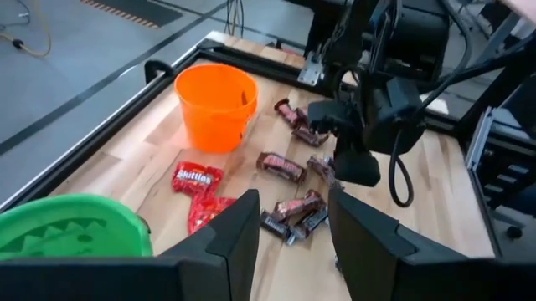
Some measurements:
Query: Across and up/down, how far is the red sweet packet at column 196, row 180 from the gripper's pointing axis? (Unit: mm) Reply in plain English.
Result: The in-plane displacement from the gripper axis to the red sweet packet at column 196, row 180 amounts to 137 millimeters to the left and 144 millimeters down.
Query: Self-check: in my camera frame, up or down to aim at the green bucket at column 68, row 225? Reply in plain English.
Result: From the wrist cam's viewpoint, getting the tool on the green bucket means going down.
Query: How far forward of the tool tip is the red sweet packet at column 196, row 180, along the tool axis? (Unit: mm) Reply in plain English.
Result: The red sweet packet at column 196, row 180 lies ahead of the gripper tips, along the gripper axis, by 319 millimeters.
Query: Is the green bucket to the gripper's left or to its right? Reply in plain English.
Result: In the photo, the green bucket is found to the left of the gripper.
